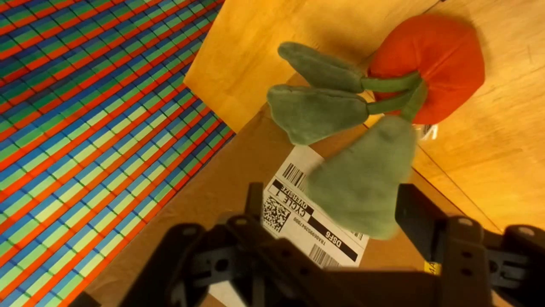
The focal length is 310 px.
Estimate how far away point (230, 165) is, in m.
0.256
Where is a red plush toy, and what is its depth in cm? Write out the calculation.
Location: (438, 64)
Edge pixels: (397, 26), (467, 100)
Size in the image = √((467 - 397)² + (100 - 26)²) = 102 px
Real size ≈ 7.9 cm
Depth = focal length · real size / size in the image = 310 · 7.9 / 102 = 24.0 cm
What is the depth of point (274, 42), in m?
0.342
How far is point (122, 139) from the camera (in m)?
0.640
